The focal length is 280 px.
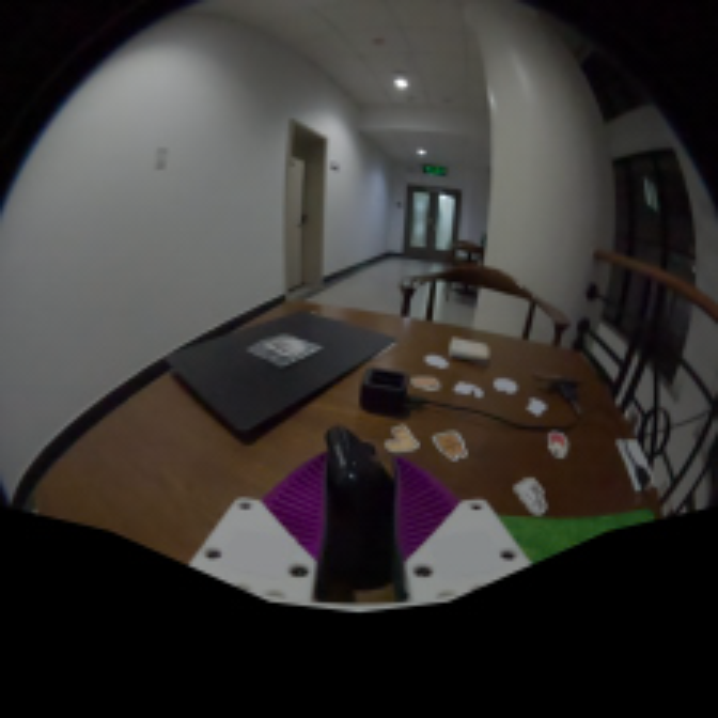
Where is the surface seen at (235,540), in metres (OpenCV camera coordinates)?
(-0.039, 0.057, 0.067)

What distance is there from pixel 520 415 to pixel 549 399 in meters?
0.09

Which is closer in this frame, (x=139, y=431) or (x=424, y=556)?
(x=424, y=556)

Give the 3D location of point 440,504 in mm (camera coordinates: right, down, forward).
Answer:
(31, 56, 93)

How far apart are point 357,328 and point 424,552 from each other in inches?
19.77

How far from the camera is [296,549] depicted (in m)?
0.07

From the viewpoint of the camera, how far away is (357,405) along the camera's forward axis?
13.71 inches

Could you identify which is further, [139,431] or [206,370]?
[206,370]

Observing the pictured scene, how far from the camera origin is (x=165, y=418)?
0.915 feet

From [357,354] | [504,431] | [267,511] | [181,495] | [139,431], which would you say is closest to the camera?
[267,511]

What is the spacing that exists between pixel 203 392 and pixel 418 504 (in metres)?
0.32

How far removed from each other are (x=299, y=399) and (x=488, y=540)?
29.3 centimetres

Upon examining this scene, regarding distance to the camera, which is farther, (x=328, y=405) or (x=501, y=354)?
(x=501, y=354)

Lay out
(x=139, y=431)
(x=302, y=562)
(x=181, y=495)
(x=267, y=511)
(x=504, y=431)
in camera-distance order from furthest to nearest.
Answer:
(x=504, y=431)
(x=139, y=431)
(x=181, y=495)
(x=267, y=511)
(x=302, y=562)

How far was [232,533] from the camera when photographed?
0.07 metres

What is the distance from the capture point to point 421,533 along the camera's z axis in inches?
3.05

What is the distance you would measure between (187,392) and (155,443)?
104mm

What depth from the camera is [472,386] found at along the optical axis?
0.40 m

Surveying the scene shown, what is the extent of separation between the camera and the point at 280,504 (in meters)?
0.09

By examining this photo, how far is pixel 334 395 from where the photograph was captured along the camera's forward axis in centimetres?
36.3

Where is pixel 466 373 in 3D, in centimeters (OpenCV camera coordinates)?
(17.5, 2.5, 43.7)

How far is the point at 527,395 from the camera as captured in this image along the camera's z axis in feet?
1.26

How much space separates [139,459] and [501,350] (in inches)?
24.86
